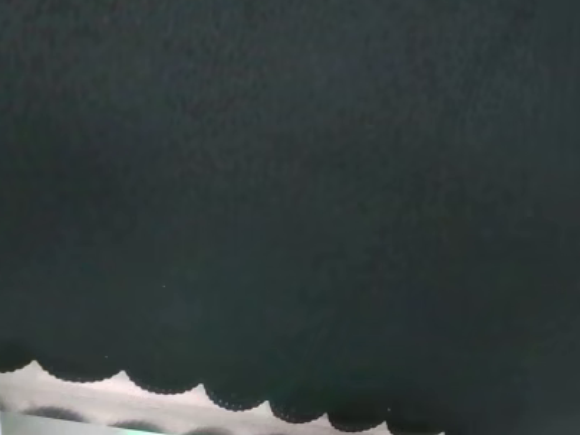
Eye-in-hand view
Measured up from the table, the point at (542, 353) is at 0 mm.
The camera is 293 mm above the table.
